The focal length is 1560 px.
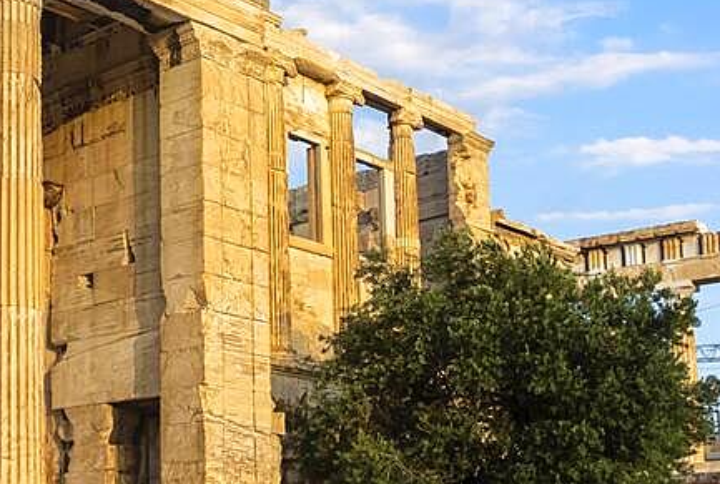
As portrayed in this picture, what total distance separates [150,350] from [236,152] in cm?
240

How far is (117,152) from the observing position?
18.4m

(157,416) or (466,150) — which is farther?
(466,150)

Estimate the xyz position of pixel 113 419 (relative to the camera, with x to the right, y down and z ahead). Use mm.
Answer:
(-2786, 2013, 17720)

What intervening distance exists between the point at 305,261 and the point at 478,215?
8.01m

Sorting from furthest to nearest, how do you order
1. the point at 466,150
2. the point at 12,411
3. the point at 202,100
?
the point at 466,150
the point at 202,100
the point at 12,411

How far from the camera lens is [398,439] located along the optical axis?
60.2ft

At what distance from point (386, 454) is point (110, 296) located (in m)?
3.66

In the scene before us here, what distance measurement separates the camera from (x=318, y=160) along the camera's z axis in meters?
25.4

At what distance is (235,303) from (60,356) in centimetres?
292

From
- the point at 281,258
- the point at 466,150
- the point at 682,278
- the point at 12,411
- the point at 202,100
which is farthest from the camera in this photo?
the point at 682,278

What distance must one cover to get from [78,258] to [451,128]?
13.5 meters

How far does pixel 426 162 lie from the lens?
3292 centimetres

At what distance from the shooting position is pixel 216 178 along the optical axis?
17.1 meters

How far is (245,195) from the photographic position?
17.5m

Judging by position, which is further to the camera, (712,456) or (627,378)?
(712,456)

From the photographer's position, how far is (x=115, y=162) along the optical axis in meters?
18.4

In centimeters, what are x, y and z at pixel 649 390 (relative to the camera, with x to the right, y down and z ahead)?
(320, 163, 1778)

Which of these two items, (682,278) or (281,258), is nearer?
(281,258)

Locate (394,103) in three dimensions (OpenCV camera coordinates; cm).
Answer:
(63, -251, 2846)

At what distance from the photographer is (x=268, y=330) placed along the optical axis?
58.7 ft

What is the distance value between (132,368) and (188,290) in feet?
4.38

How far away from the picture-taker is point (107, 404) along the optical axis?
58.0 feet
